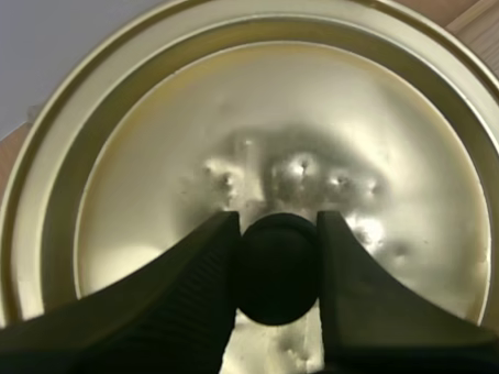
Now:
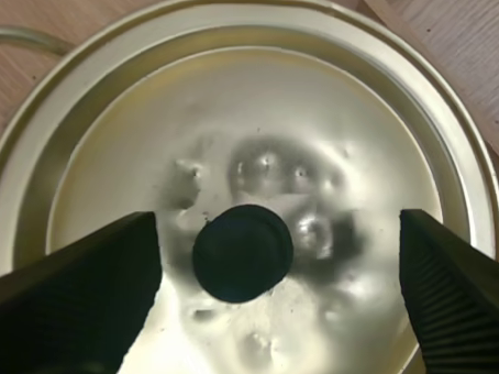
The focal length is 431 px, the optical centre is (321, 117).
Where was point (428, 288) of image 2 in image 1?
on the gripper
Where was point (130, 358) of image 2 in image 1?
hidden
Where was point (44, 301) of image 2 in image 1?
on the gripper
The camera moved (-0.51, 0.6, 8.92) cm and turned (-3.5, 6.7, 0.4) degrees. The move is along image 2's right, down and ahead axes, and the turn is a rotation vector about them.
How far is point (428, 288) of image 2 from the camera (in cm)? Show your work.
In image 1: it moves with the camera, so can't triangulate
Estimated depth ≈ 9.3 cm
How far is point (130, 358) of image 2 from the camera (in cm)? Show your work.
In image 1: hidden, so can't triangulate
Estimated depth ≈ 13.3 cm
